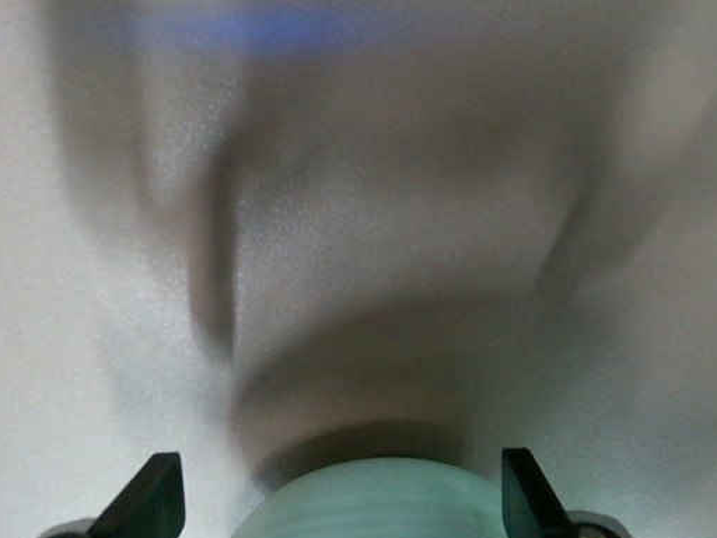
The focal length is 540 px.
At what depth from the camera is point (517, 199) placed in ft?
0.42

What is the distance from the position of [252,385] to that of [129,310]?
1.72 inches

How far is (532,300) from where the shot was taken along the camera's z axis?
149 mm

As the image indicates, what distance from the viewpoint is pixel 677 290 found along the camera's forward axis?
14.9 cm

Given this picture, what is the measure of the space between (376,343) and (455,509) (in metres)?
0.05

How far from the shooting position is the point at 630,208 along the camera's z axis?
131mm

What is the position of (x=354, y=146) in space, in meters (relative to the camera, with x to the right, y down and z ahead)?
(-0.001, -0.027, 0.118)

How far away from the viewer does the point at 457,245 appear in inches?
5.38

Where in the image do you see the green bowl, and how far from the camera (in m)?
(369, 537), 0.140 m

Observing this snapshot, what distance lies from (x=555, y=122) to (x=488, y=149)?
1.5cm

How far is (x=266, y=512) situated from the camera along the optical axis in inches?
6.36

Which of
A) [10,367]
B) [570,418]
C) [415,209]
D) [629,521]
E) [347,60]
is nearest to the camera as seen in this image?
[347,60]

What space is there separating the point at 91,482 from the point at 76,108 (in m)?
0.14

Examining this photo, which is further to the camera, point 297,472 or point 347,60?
point 297,472

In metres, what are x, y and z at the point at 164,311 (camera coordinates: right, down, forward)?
(-0.052, 0.011, 0.147)

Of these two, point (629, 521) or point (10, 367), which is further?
point (629, 521)

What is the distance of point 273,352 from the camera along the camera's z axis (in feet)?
0.52

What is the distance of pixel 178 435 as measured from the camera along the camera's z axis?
0.598 feet
